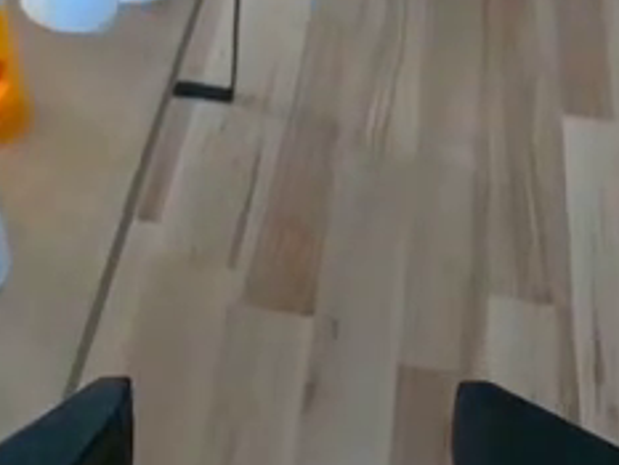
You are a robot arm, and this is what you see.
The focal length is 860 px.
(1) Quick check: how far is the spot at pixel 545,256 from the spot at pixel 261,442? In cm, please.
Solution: roughly 19.1 centimeters
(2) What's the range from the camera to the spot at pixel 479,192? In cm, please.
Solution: 50.7 centimeters.
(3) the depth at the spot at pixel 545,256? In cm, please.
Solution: Close to 48.3 centimeters.
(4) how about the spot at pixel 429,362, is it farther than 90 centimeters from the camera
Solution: No.
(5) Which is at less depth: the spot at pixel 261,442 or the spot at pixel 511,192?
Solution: Looks like the spot at pixel 261,442.
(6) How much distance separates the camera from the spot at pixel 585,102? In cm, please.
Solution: Looks like 56.1 centimeters.
